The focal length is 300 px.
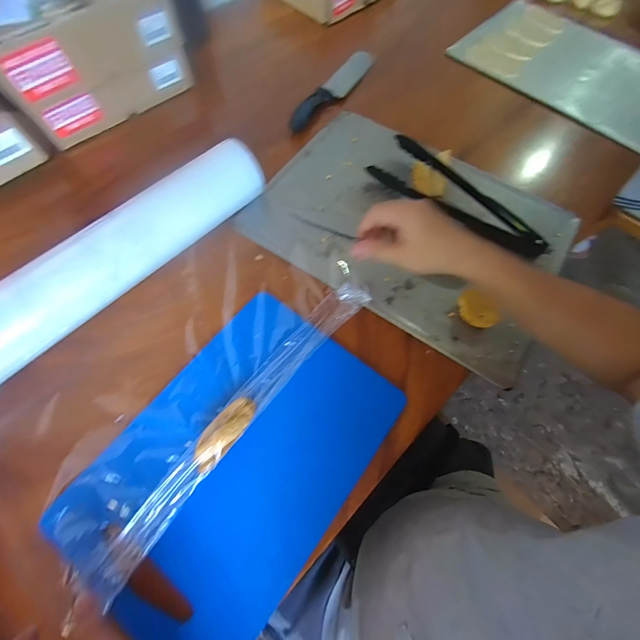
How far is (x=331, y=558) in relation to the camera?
1.496 ft

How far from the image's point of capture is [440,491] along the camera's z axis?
441mm

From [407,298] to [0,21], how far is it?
2.063 ft

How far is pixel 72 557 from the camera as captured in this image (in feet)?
0.955

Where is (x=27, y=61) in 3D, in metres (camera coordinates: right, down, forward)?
(-0.379, -0.335, 0.392)

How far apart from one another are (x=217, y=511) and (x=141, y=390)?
0.539ft

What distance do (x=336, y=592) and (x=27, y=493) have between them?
1.346ft

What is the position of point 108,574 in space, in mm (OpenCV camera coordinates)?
(-202, 244, 290)

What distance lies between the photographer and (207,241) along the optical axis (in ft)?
1.357

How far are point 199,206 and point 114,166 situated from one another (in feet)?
1.009

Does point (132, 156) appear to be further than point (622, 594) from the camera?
Yes

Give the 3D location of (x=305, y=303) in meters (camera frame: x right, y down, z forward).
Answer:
(-0.019, -0.022, 0.403)

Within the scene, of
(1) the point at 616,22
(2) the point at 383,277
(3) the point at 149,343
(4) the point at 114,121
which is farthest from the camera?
(1) the point at 616,22

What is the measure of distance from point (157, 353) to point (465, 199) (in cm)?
50.4

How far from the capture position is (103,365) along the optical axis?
0.371 metres

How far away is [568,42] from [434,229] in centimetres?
73.3

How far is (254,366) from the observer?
1.216ft

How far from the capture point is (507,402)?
1132mm

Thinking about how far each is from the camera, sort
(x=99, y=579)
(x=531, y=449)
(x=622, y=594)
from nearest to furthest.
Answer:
(x=622, y=594) < (x=99, y=579) < (x=531, y=449)

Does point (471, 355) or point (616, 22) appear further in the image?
point (616, 22)

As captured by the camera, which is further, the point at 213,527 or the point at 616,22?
the point at 616,22

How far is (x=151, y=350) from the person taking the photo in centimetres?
37.6

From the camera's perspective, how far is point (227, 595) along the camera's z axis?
29.3cm
